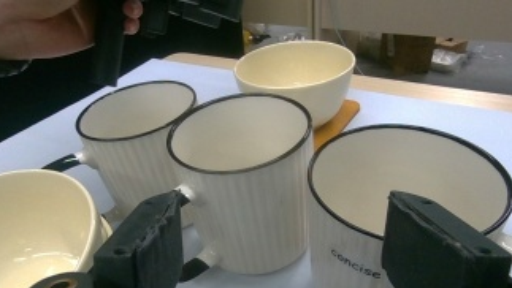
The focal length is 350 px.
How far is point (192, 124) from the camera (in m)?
0.228
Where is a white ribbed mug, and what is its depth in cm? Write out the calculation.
Pixel: (241, 138)
Edges: (236, 95), (251, 272)
Size in the image = √((251 - 236)² + (272 - 95)²) = 178 px
Physical size ≈ 12.1 cm
Depth = focal length × physical size / size in the image = 350 × 12.1 / 178 = 23.8 cm
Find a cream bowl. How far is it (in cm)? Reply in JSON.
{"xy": [300, 70], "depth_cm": 39.5}
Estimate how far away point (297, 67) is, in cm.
39.4
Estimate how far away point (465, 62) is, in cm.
192.6
